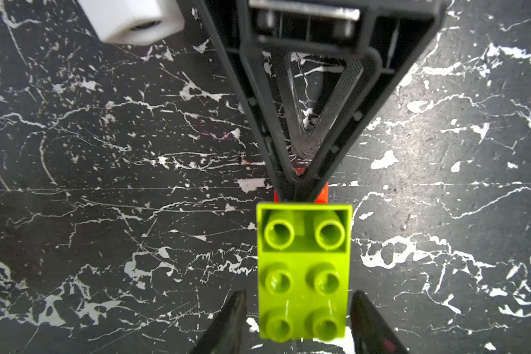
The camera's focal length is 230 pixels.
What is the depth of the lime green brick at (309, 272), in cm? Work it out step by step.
Actual span ≈ 3.1 cm
Opposite edges: (258, 272), (349, 272)
Span in pixels = 349 − 258 = 91 px
Depth = focal length × actual span / span in pixels = 230 × 3.1 / 91 = 7.8 cm
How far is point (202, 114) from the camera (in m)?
0.162
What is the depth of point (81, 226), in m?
0.176
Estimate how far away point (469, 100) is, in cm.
16.1
